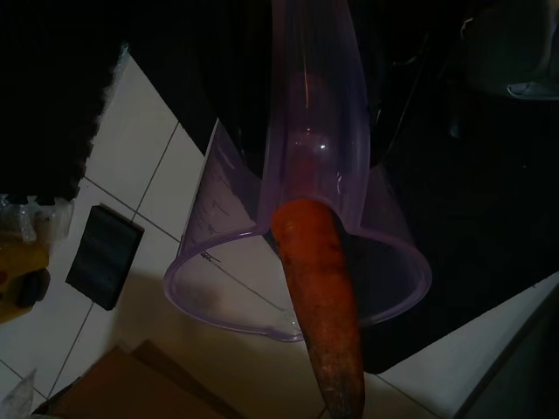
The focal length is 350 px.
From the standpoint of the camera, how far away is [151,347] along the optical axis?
0.870 metres

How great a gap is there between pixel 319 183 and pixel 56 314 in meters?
1.079

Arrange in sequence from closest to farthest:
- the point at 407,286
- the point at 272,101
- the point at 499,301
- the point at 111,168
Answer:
1. the point at 272,101
2. the point at 407,286
3. the point at 499,301
4. the point at 111,168

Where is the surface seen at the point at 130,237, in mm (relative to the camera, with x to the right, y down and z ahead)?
(-358, 55, 832)

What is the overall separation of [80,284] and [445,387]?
2.866 feet

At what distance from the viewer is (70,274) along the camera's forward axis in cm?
87.8

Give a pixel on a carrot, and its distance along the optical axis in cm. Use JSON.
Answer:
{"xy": [321, 306], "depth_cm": 9.8}

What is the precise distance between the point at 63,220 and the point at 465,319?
37.74 inches

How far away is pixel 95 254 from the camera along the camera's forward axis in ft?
2.806

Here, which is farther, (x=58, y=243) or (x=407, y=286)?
(x=58, y=243)

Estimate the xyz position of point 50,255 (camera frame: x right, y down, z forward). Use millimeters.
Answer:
(-612, 108, 919)

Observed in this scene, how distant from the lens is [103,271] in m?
0.855

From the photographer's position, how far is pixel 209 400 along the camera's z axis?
852 millimetres

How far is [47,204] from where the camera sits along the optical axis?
32.71 inches

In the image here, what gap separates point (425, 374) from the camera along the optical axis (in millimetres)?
700

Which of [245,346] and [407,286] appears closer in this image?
[407,286]

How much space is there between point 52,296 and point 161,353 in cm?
34.5

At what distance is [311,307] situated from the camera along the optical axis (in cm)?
9.9

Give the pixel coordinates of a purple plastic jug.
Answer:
(286, 175)
